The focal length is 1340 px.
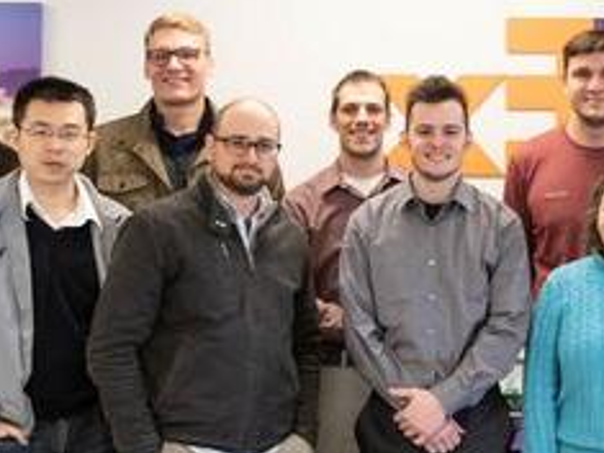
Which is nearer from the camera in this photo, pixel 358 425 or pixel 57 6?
pixel 358 425

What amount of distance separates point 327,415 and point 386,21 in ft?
5.93

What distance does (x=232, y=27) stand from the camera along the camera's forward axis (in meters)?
5.09

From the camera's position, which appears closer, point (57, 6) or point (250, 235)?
point (250, 235)

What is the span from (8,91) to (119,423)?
2175mm

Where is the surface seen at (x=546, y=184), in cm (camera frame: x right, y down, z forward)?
(68, -12, 372)

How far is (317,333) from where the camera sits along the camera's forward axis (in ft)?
11.8

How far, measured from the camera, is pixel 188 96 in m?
3.97

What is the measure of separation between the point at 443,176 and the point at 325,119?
5.69 feet

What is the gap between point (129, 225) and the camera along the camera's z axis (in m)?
3.37

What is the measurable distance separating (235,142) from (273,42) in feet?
5.82

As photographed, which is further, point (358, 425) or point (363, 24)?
point (363, 24)

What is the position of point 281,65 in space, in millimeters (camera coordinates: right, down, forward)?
(-69, -596, 5079)

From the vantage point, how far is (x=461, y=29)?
194 inches

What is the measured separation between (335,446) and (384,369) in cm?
43

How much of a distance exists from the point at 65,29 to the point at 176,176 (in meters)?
1.44

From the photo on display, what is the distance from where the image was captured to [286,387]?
3.41 m

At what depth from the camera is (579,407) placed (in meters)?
3.18

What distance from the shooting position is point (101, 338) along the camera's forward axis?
333 centimetres

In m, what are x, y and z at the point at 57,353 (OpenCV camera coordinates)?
(-0.58, 0.31, 3.50)

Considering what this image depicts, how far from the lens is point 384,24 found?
4987mm
